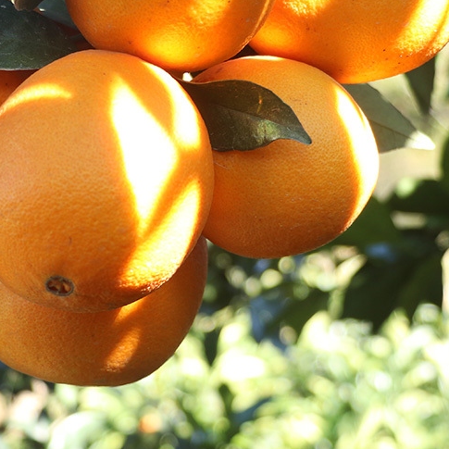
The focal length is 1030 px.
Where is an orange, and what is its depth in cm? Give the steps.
Position in the image: (92, 180)
Edges: (39, 302), (145, 62)
Size in pixels = √((145 − 39)² + (302 − 62)²) = 262 px
Real size ≈ 8.0 cm
Depth = focal length × real size ÷ size in pixels = 1030 × 8.0 ÷ 262 = 31.5 cm
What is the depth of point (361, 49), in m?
0.383
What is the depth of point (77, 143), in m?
0.308
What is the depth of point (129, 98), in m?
0.320
